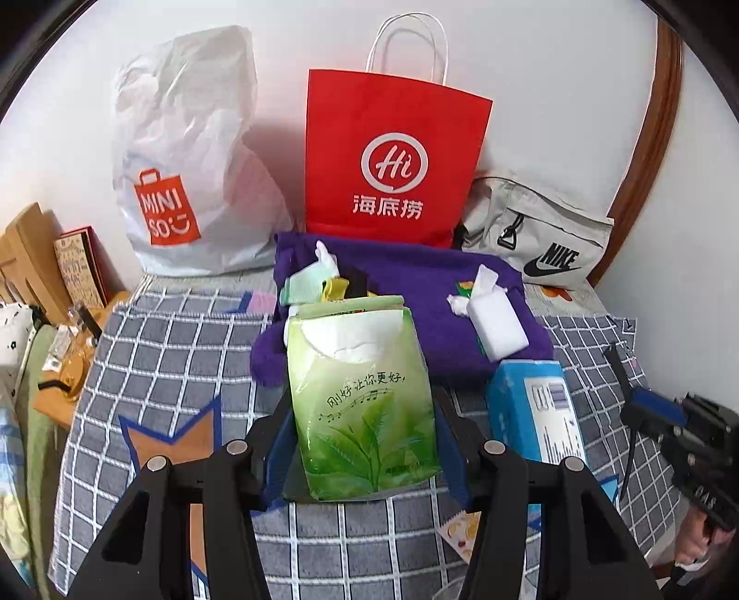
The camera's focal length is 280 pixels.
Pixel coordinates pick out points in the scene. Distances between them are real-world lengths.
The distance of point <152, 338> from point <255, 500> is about 31.9 cm.
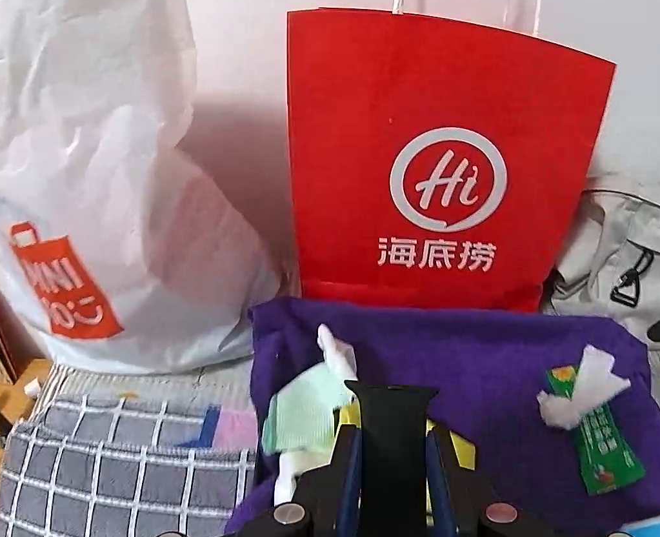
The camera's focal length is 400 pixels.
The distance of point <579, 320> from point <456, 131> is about 22.3 cm.
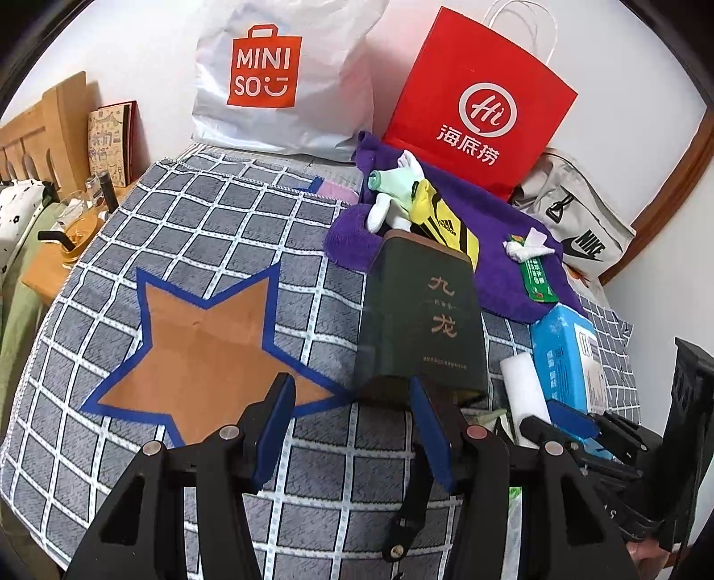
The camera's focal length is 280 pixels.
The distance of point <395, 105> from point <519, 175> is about 22.2 cm.
